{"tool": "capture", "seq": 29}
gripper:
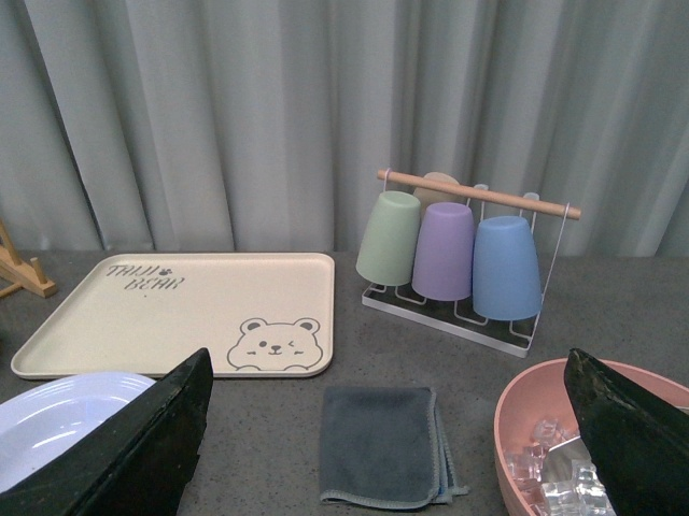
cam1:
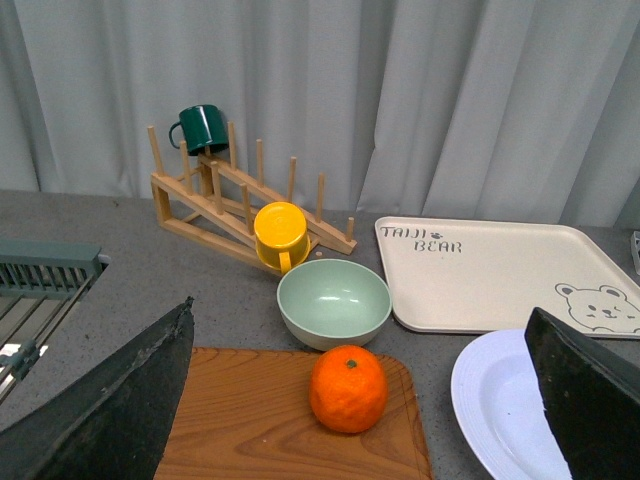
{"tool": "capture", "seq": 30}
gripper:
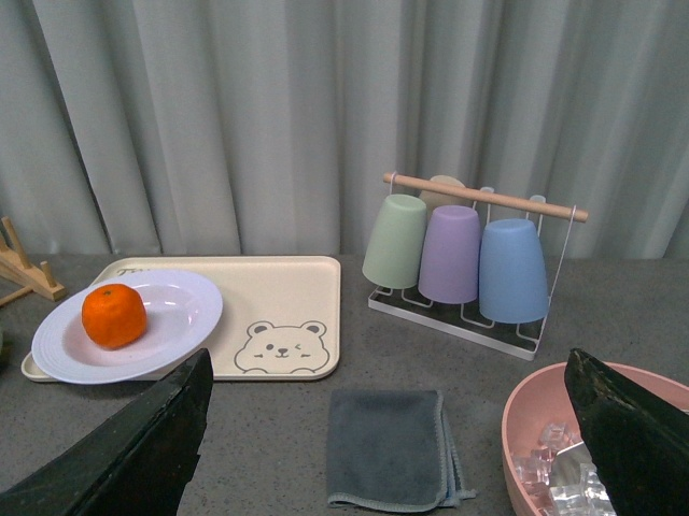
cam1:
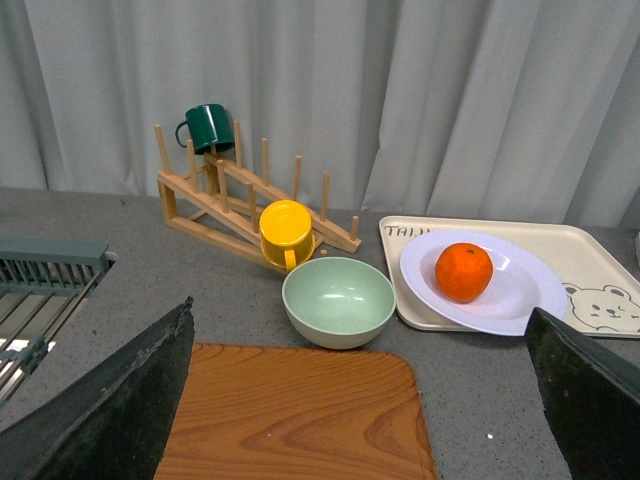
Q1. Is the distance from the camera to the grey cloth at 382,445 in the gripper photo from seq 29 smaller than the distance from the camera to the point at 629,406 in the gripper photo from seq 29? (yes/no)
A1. No.

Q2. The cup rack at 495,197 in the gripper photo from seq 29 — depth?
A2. Close to 50.3 cm.

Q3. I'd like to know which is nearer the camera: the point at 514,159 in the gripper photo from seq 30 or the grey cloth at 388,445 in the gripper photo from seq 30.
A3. That's the grey cloth at 388,445 in the gripper photo from seq 30.

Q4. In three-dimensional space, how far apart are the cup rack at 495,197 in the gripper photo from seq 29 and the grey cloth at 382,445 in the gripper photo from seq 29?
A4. ~30.4 cm

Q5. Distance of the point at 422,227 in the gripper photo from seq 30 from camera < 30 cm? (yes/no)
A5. No.

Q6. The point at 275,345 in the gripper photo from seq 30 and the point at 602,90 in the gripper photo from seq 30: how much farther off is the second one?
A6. 8.5 cm more distance.

